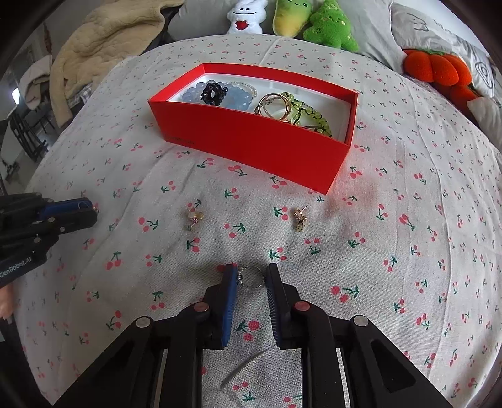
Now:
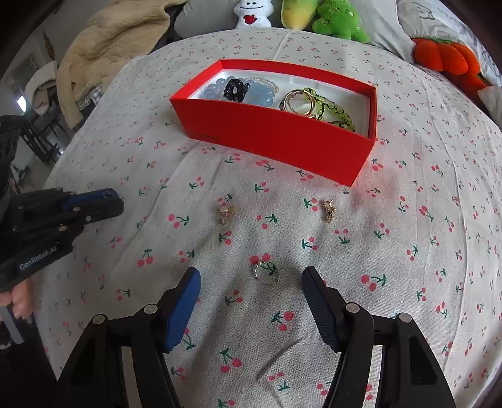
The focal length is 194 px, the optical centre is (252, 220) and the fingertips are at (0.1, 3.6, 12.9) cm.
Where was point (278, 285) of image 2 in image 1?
[243, 294]
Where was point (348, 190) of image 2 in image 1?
[323, 197]
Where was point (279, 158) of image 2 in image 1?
[252, 164]
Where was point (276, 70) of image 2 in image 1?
[257, 75]
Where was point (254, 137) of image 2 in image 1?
[228, 142]
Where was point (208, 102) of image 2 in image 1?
[185, 105]
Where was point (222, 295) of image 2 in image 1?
[187, 302]
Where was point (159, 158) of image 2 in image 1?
[135, 161]
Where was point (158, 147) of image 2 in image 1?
[135, 150]
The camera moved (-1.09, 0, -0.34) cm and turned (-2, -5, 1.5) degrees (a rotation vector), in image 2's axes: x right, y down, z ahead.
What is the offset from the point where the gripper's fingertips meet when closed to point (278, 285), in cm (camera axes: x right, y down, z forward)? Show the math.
Same point in image 1: (243, 294)
Lens distortion: too large to triangulate
Depth by eye ≈ 11.8 cm
Right of the camera ≈ 1.7 cm
Down from the camera ≈ 4.1 cm
Offset = (right, down, depth) − fingertips = (1.7, 4.1, 11.8) − (0.1, 3.6, 12.9) = (1.6, 0.5, -1.1) cm
Between the fingers? yes
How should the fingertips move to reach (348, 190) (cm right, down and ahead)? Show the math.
Same point in image 1: (323, 197)
Lens distortion: too large to triangulate
Depth by eye ≈ 14.4 cm
Right of the camera ≈ 7.9 cm
Down from the camera ≈ -2.5 cm
Offset = (right, down, depth) − fingertips = (7.9, -2.5, 14.4) − (0.1, 3.6, 12.9) = (7.8, -6.1, 1.5) cm
Between the fingers? no
